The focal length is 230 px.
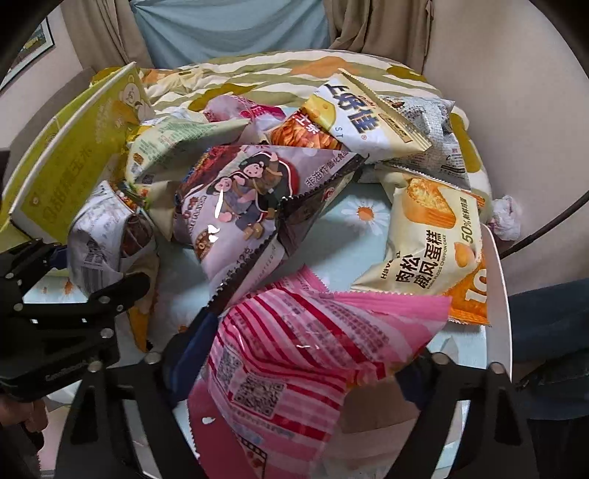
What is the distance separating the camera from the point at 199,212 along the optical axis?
0.103 m

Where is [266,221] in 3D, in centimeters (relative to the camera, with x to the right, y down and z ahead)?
(-1.3, -1.4, 10.6)

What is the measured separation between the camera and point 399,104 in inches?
5.81

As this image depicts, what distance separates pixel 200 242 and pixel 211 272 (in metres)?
0.015

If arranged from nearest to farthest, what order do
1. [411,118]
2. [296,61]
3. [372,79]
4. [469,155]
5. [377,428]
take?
[377,428], [411,118], [469,155], [372,79], [296,61]

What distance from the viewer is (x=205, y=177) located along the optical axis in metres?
0.112

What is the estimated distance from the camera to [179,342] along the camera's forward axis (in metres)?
0.077

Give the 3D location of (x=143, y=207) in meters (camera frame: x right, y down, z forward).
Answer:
(-0.118, -0.035, 0.146)

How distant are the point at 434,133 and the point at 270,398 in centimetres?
19.8

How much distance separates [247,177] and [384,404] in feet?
0.470

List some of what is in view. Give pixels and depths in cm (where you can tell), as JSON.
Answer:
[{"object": "lilac cartoon bag", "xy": [250, 192], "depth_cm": 10.7}, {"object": "chiffon cake bag", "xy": [434, 236], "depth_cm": 11.1}, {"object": "white-and-yellow bag", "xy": [361, 114], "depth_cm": 13.9}, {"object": "pink striped snack bag", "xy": [313, 332]}]

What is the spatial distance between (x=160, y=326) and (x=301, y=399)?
0.134 m

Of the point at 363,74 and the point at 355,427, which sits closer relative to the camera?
the point at 355,427

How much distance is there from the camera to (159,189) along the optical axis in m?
0.147

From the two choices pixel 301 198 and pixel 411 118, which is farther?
pixel 411 118

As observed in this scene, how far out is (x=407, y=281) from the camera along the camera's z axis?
0.117m

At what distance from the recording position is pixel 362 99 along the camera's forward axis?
142 mm

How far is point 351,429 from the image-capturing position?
9.3 cm
